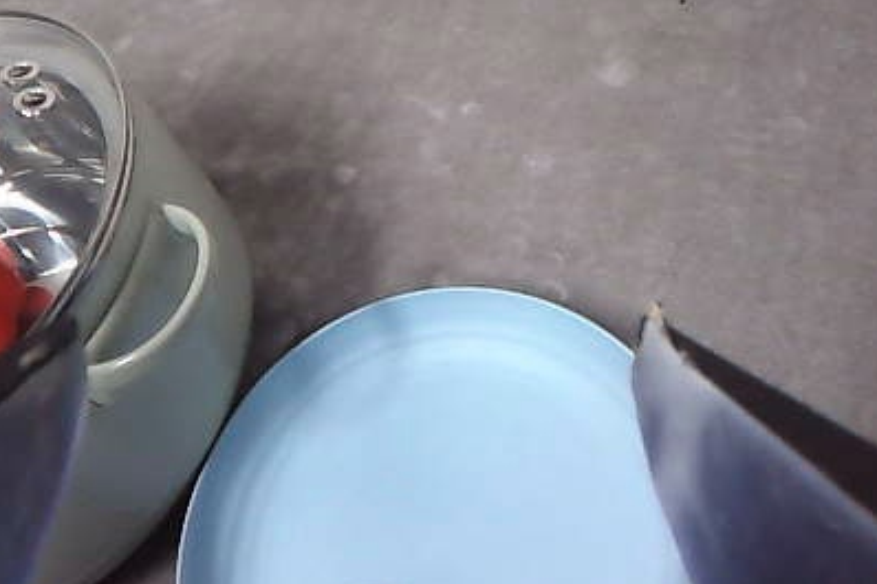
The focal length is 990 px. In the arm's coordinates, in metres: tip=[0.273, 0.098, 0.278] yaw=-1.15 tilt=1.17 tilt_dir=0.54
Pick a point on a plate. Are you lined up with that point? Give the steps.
Plate: at (444, 488)
Going straight down, the gripper lands: below the image
Offset right in the image ≈ -0.034 m
Offset up in the image ≈ 0.105 m
Image right, in the arm's axes = (cos(yaw), sin(yaw)) = (cos(-1.15), sin(-1.15)) = (0.408, -0.913)
Image up, in the arm's axes = (-sin(yaw), cos(yaw)) = (0.913, 0.408)
Move = offset right * image right + offset up * image up = -0.034 * (0.408, -0.913) + 0.105 * (0.913, 0.408) = (0.082, 0.074) m
Target = tip + move = (0.273, 0.098) + (0.082, 0.074) = (0.355, 0.172) m
Distance to move = sqrt(0.082^2 + 0.074^2) = 0.110 m
Lined up (within 0.02 m)? 0.110 >= 0.02, so no
